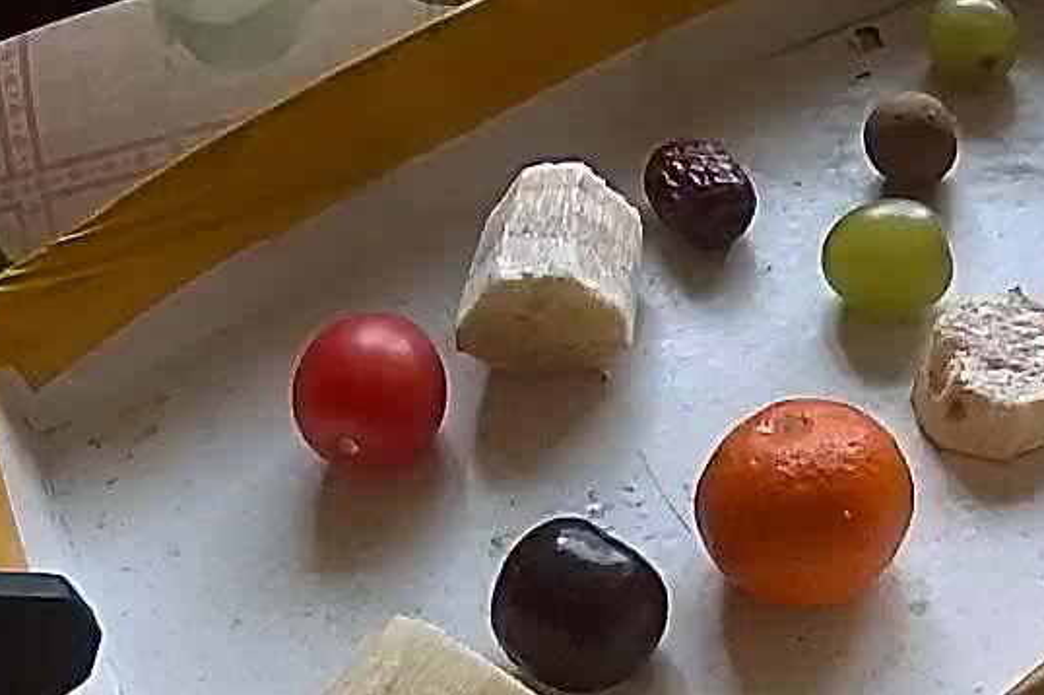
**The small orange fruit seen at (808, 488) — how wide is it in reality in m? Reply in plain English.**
Probably around 0.035 m.

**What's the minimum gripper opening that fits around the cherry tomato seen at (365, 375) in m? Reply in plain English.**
About 0.030 m, judging by the image.

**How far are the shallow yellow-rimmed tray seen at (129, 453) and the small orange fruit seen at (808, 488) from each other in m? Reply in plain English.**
0.153 m

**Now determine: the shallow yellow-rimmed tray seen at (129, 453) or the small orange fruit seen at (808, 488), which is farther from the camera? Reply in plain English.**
The shallow yellow-rimmed tray, by depth.

